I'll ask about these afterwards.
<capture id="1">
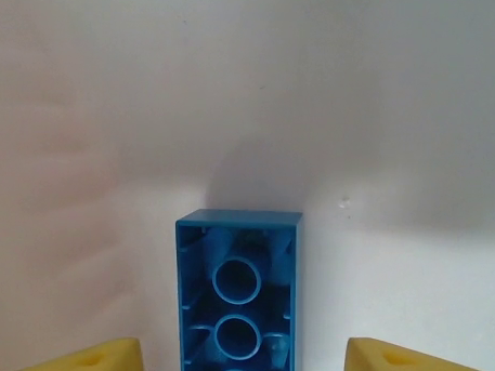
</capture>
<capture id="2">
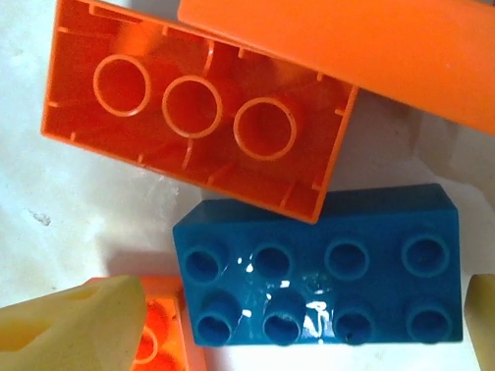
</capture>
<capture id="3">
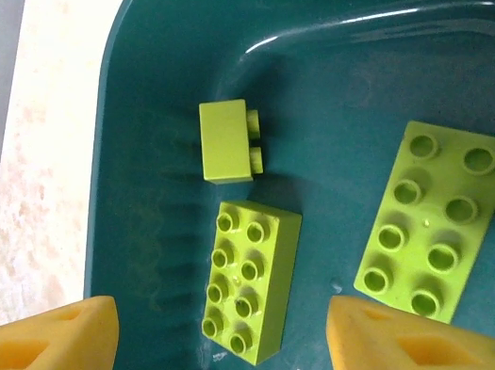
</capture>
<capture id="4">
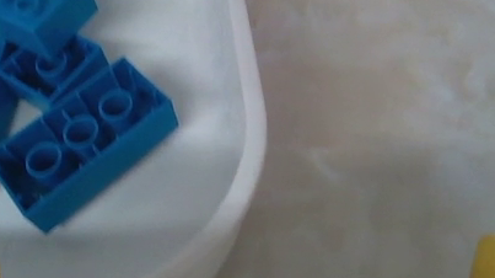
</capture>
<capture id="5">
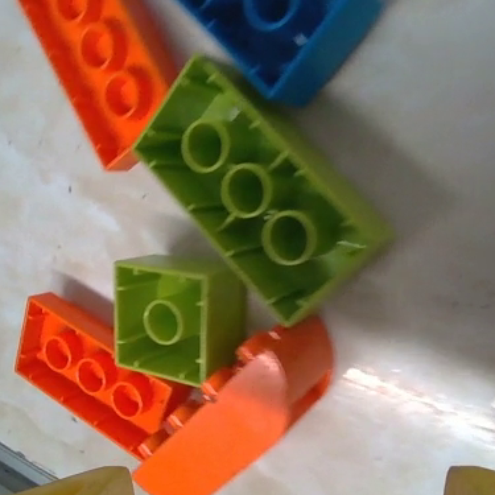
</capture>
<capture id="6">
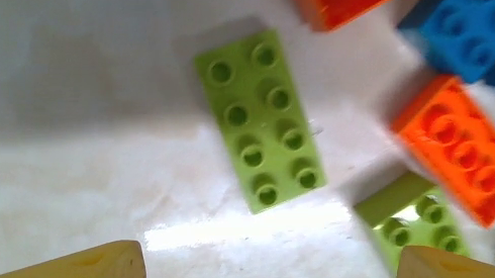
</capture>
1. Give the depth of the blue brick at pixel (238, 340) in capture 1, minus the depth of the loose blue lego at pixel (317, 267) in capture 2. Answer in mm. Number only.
31
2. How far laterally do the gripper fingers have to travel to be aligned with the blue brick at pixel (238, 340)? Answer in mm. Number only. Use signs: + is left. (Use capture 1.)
1
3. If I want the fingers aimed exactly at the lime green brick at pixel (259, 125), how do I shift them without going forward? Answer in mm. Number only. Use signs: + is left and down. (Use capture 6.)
[5, -7]
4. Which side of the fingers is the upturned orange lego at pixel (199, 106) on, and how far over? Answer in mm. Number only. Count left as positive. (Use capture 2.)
24
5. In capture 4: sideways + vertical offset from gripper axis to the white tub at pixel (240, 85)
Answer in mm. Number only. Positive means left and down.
[-2, -10]
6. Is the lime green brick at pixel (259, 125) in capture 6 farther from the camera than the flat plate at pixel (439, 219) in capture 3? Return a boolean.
true
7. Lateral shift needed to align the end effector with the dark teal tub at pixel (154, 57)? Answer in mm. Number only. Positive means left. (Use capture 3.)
28
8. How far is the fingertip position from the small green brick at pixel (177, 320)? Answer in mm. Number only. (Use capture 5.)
69
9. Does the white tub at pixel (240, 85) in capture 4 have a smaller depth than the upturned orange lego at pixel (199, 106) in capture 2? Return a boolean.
false
